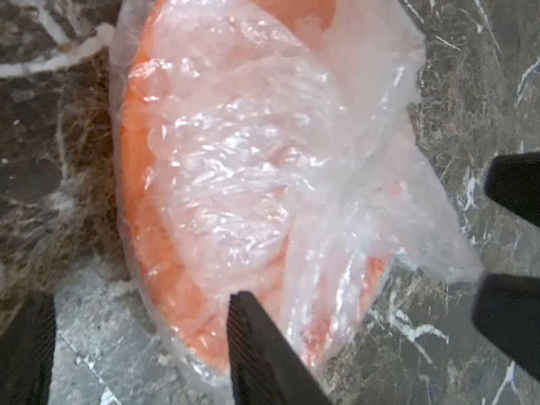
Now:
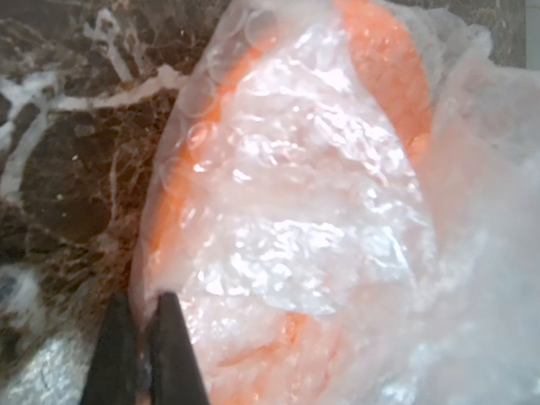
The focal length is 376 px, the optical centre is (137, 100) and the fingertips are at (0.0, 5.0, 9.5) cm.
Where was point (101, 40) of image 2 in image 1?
[30, 6]
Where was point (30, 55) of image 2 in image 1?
out of view
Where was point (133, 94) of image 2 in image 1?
[72, 56]
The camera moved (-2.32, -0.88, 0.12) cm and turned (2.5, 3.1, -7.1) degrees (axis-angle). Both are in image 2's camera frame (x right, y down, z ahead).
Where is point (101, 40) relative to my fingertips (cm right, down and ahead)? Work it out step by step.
Same point in image 1: (30, 6)
Lens distortion: small
Without the rotation = (30, 6) rotated by (-2.5, -3.1, 7.1) degrees = (21, 8)
Disparity in x = 21 - 101 = -80 px
Pixels from centre = 21 - 137 = -116 px
Depth = (focal length × move right - pixels from centre × move ahead) / disparity = (376 × (-2.32) - (-116) × 0.12) / (-80) = (-872.32 - (-13.92)) / (-80) = -858.4 / (-80) = 10.7 cm
Right of the camera = (x - centre x) × depth / focal length = (101 - 137) × 10.7 / 376 = -1.0 cm
Down from the camera = (y - centre y) × depth / focal length = (40 - 100) × 10.7 / 376 = -1.7 cm
Offset = (right, down, depth) - fingertips = (-1.0, -1.7, 10.7) - (0.0, 5.0, 9.5) = (-1.0, -6.7, 1.2) cm
Is that point where the fingertips would close? no
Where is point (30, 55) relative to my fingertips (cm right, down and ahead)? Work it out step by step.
Same point in image 1: out of view, so can't triangulate
Estimated depth ≈ 9.4 cm
Right of the camera = (x - centre x) × depth / focal length = (30 - 137) × 9.4 / 376 = -2.7 cm
Down from the camera = (y - centre y) × depth / focal length = (55 - 100) × 9.4 / 376 = -1.1 cm
Offset = (right, down, depth) - fingertips = (-2.7, -1.1, 9.4) - (0.0, 5.0, 9.5) = (-2.7, -6.1, -0.1) cm
Is that point where the fingertips would close? no
